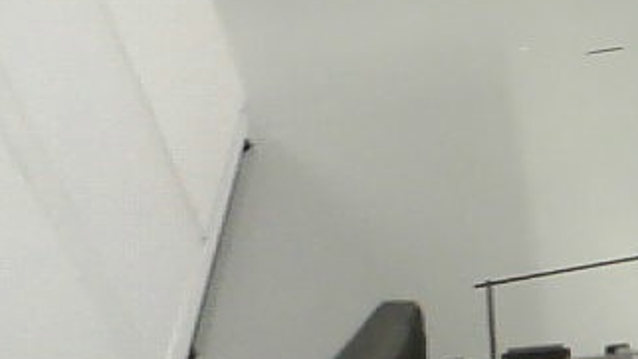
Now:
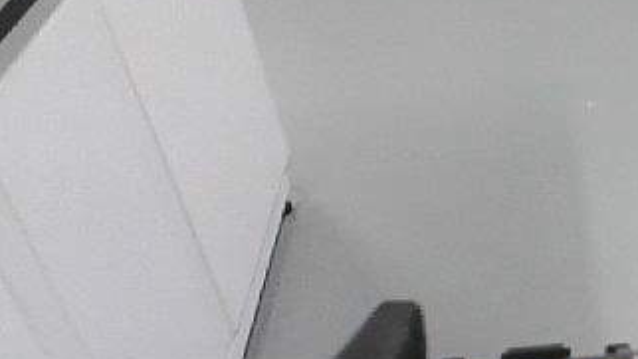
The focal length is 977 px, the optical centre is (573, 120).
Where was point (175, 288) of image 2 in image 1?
[147, 192]
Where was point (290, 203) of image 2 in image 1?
[248, 141]
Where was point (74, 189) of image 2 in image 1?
[60, 89]
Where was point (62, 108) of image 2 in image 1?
[48, 20]
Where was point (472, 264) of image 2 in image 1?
[414, 185]
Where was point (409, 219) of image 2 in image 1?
[356, 152]
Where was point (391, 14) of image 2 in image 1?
out of view
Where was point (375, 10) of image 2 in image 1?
out of view
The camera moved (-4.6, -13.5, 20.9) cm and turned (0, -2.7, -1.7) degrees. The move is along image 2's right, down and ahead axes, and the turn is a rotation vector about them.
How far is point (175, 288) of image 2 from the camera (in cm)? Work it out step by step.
Match in image 1: (147, 192)
Lens distortion: small
With the camera's turn undone = (147, 192) rotated by (0, 2.7, 1.7) degrees = (199, 179)
Parallax in y = 179 − 288 = -109 px
Pixels from centre = 179 − 120 = 59 px
Depth = (focal length × move down − pixels from centre × move ahead) ÷ parallax = (977 × (-13.5) − 59 × 20.9) ÷ (-109) = (-13189.5 − 1233.1) ÷ (-109) = -14422.6 ÷ (-109) = 132.3 cm
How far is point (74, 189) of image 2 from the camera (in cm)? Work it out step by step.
Match in image 1: (60, 89)
Lens distortion: small
With the camera's turn undone = (60, 89) rotated by (0, 2.7, 1.7) degrees = (118, 76)
Parallax in y = 76 − 189 = -113 px
Pixels from centre = 76 − 120 = -44 px
Depth = (focal length × move down − pixels from centre × move ahead) ÷ parallax = (977 × (-13.5) − (-44) × 20.9) ÷ (-113) = (-13189.5 − (-919.6)) ÷ (-113) = -12269.9 ÷ (-113) = 108.6 cm
